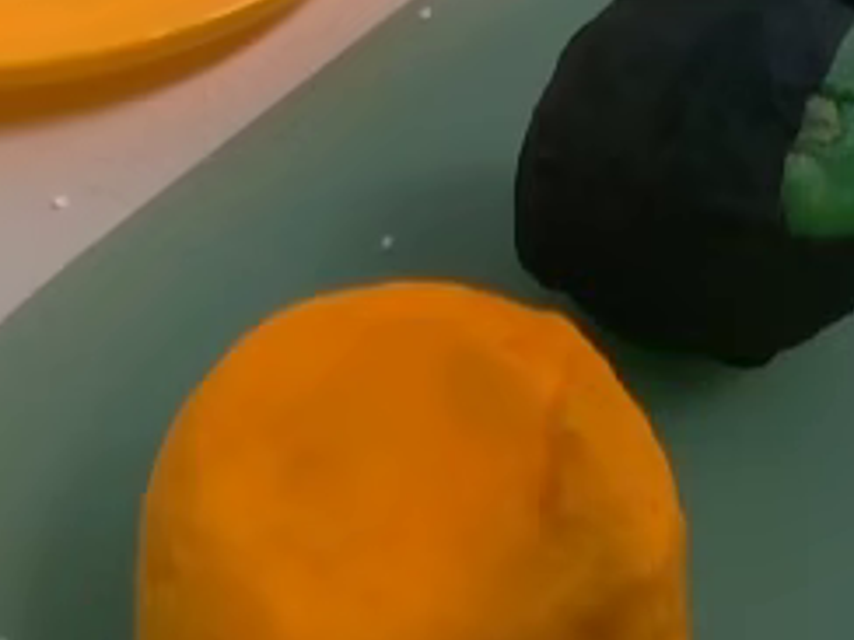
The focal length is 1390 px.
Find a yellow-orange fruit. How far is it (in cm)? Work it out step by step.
Location: (411, 571)
Opposite edges: (138, 599), (684, 599)
Span in the image = 684 − 138 = 546 px
Actual span ≈ 5.6 cm
Distance from the camera = focal length × actual span / span in the image = 1390 × 5.6 / 546 = 14.3 cm
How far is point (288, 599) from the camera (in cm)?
13.3
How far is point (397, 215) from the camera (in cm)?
24.7
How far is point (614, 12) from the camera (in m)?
0.20
